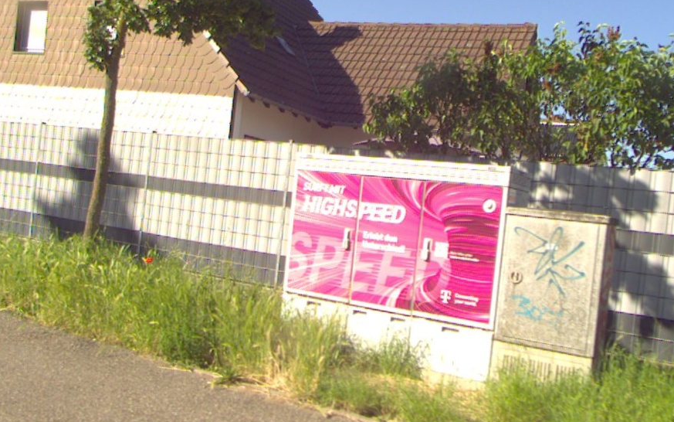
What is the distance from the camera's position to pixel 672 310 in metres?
7.40

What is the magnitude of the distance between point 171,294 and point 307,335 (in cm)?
110

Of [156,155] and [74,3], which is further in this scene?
[74,3]

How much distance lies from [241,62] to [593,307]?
11.6m

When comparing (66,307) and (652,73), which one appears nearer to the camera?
(66,307)

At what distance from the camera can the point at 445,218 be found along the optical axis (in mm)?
6026

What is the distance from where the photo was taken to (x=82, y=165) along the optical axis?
1199 cm

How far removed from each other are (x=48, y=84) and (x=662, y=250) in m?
13.7

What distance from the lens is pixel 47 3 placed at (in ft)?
55.4

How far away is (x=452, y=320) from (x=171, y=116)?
35.2ft

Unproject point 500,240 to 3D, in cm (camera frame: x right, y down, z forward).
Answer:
(124, 22, 577)

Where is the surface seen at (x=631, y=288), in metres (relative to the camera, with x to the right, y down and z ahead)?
(2.95, 0.75, 7.61)

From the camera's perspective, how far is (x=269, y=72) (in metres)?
16.7

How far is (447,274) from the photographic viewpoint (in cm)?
598

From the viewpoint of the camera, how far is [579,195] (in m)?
7.92

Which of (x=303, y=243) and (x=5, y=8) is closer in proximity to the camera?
(x=303, y=243)

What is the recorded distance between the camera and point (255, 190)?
10.2 m

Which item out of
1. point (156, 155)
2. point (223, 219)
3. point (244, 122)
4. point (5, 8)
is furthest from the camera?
point (5, 8)

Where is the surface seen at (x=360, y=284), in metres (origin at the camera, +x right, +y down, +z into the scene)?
(0.20, 0.60, 6.43)

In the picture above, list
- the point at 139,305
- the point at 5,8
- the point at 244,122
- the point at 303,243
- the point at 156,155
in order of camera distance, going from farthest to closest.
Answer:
the point at 5,8
the point at 244,122
the point at 156,155
the point at 303,243
the point at 139,305

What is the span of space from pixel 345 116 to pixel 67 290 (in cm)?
1223

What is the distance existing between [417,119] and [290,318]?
3.72m

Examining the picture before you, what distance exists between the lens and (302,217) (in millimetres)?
6752
